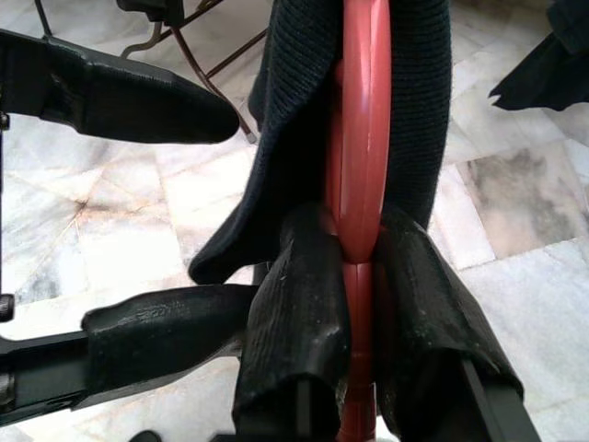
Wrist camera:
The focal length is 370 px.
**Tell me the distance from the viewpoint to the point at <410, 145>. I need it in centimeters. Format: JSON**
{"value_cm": 9.4}

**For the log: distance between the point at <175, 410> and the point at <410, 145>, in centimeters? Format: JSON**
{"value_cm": 81.6}

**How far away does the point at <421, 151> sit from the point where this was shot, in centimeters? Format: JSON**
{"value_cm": 9.3}

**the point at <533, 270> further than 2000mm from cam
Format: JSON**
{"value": false}

